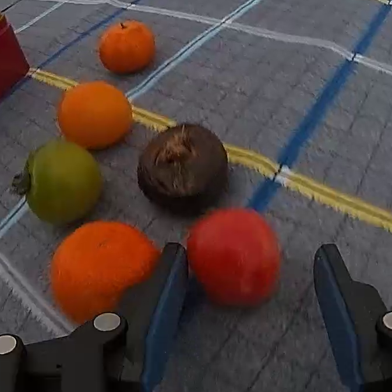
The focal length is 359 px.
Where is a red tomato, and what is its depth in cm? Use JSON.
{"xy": [233, 255], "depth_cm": 10.8}
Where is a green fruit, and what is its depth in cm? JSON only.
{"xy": [63, 181], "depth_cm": 12.9}
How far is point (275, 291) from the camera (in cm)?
12.6
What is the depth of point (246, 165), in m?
0.16
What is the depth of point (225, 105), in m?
0.19
